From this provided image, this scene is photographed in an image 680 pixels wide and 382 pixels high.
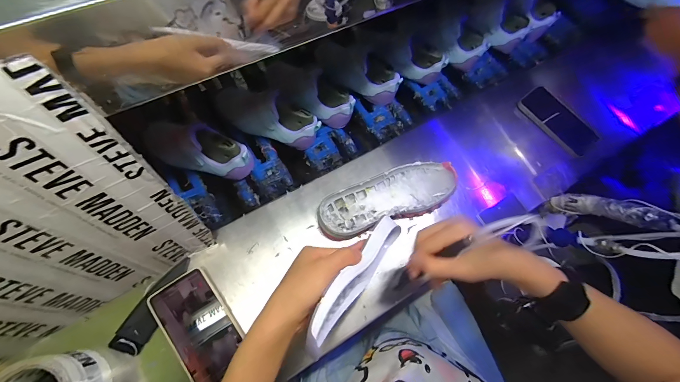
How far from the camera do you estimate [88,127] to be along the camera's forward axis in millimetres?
226

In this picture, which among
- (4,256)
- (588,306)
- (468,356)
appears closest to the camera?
(4,256)

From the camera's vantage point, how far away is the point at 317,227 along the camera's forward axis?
491 millimetres

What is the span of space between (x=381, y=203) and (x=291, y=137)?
20.3cm

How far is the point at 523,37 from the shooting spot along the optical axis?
2.278ft

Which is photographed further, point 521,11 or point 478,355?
point 521,11

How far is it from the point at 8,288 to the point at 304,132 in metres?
0.410

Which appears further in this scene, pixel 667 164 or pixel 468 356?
pixel 667 164

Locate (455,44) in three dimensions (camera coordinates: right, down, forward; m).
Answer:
(0.251, -0.318, 0.648)

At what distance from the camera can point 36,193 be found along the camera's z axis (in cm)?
24.0

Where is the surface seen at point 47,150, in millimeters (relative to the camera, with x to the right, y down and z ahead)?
(-216, -30, 221)

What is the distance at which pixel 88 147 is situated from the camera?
0.777ft

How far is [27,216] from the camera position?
0.835ft

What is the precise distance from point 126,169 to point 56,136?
0.059m

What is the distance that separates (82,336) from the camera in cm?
53.4

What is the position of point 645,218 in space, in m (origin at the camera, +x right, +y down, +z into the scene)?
(0.424, 0.039, 0.415)

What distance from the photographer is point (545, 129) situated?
597 millimetres

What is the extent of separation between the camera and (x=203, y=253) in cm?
45.6

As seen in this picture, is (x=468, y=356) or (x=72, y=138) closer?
(x=72, y=138)

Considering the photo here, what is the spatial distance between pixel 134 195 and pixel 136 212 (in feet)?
0.084

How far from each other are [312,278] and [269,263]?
18.3 centimetres

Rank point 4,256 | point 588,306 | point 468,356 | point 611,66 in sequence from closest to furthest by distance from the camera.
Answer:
point 4,256
point 588,306
point 468,356
point 611,66

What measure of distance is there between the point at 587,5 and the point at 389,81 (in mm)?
685
